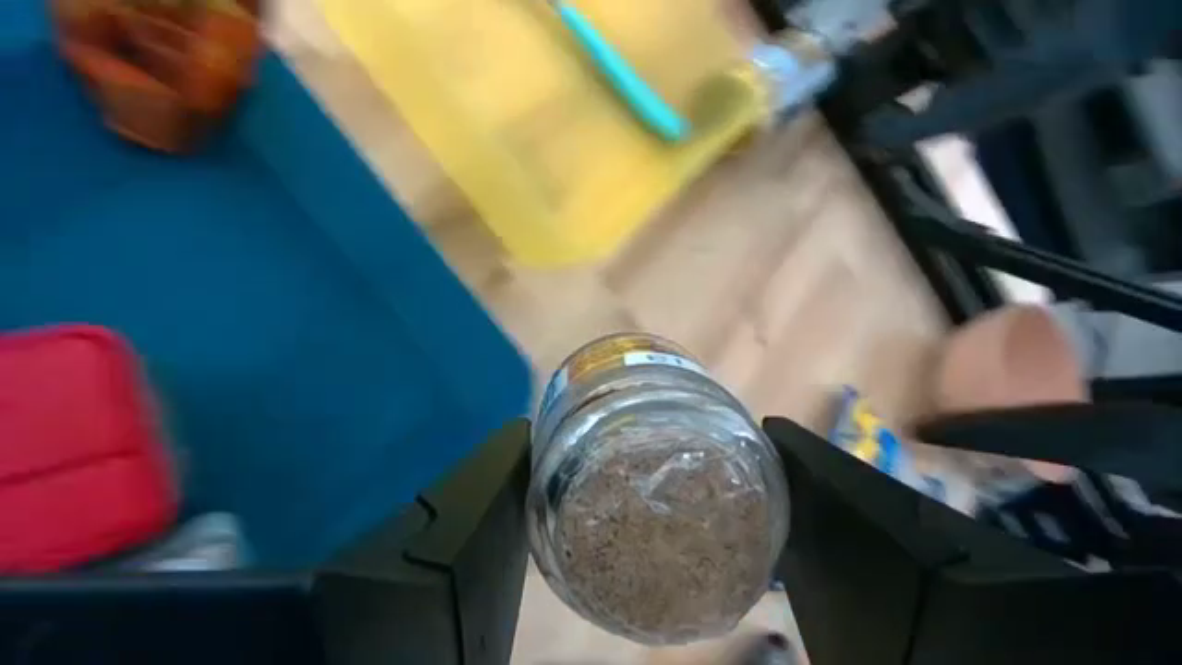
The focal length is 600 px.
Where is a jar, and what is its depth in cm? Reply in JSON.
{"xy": [658, 486], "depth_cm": 8.2}
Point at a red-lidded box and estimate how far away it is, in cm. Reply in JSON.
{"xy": [87, 492], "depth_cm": 16.6}
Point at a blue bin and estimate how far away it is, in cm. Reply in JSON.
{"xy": [338, 370], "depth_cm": 28.3}
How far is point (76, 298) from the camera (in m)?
0.236
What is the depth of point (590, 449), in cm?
8.3
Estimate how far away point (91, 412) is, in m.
0.169
